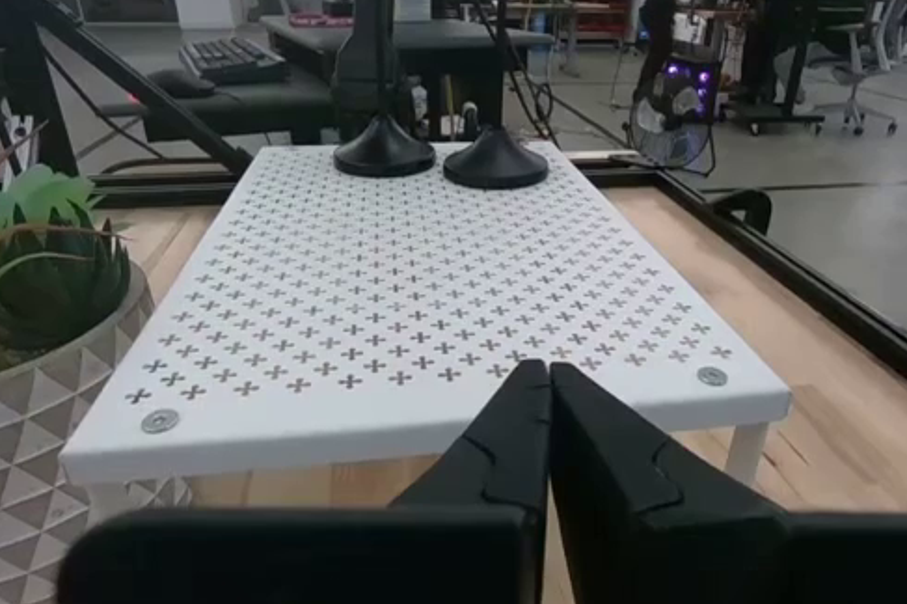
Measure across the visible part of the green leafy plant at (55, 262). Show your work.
Actual size ≈ 5.5 cm
Endpoints: (55, 209), (55, 347)
Size in the image = 347 − 209 = 138 px
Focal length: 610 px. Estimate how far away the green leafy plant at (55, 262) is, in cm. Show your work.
Depth = focal length × actual size ÷ size in the image = 610 × 5.5 ÷ 138 = 24.3 cm
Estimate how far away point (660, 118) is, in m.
3.552
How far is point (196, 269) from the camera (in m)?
0.254
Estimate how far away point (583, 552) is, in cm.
7.8
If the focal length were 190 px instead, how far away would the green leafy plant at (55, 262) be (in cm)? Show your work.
Depth = focal length × actual size ÷ size in the image = 190 × 5.5 ÷ 138 = 7.6 cm
